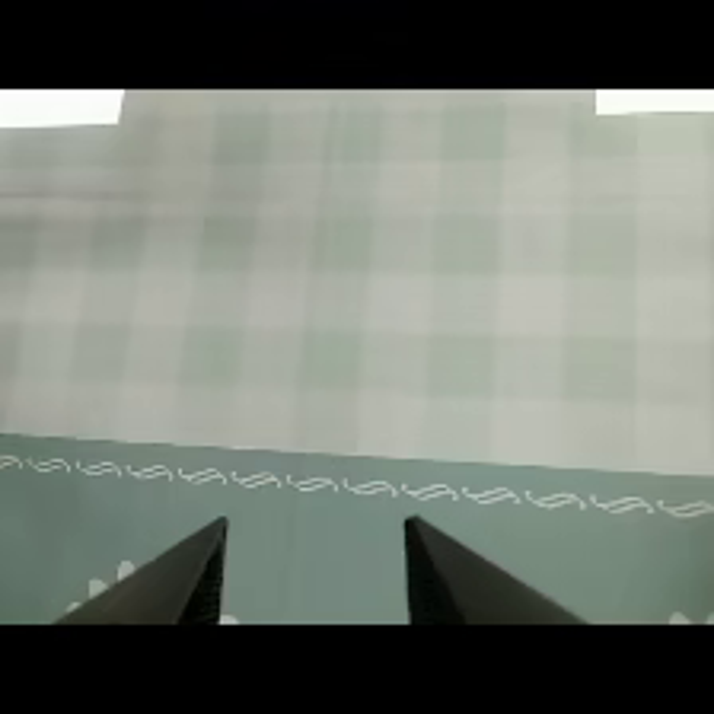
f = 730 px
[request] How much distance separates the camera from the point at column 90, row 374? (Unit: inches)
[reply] 19.5in
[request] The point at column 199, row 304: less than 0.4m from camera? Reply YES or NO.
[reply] NO
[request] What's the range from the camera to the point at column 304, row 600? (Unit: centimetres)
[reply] 42.7cm
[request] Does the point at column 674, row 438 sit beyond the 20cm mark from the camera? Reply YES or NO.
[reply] YES
